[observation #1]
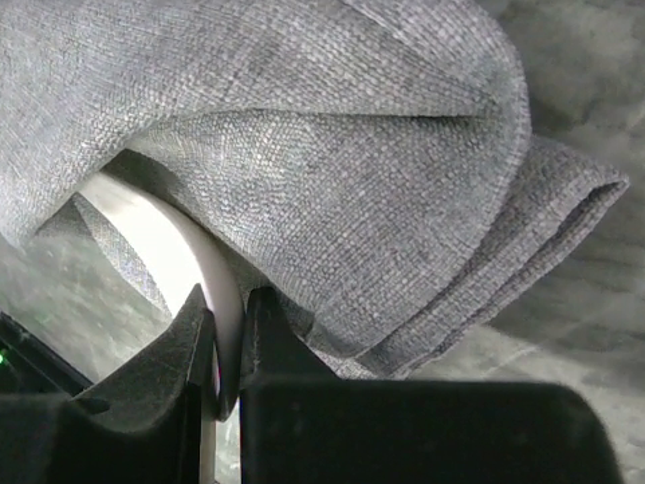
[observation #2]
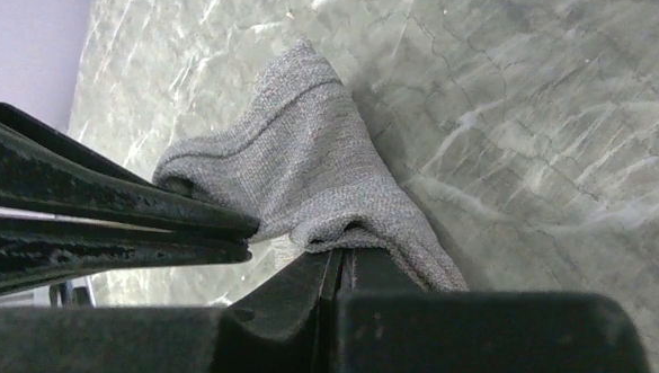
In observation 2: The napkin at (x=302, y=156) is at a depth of 139 mm.
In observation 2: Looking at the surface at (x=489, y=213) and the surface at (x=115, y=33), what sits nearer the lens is the surface at (x=489, y=213).
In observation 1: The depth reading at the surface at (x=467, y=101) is 93 mm.
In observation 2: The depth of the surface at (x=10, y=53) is 488 mm.
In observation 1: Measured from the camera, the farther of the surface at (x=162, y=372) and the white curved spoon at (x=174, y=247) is the white curved spoon at (x=174, y=247).
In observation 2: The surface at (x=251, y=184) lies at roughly 137 mm from the camera.
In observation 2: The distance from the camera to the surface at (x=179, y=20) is 288 mm.
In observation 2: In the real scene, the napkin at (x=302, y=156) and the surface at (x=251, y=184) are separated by 16 mm, point to point.
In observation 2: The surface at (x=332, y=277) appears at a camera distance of 94 mm.
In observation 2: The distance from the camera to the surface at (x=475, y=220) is 129 mm.
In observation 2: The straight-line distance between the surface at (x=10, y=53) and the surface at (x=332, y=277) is 520 mm.
